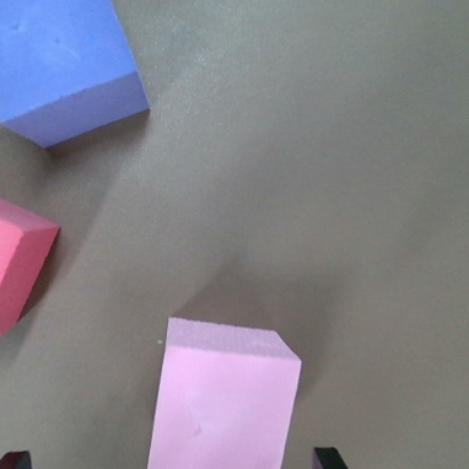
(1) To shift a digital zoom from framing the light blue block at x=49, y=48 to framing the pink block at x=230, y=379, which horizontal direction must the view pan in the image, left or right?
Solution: right
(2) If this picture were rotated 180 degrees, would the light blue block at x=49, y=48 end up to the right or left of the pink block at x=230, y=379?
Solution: right
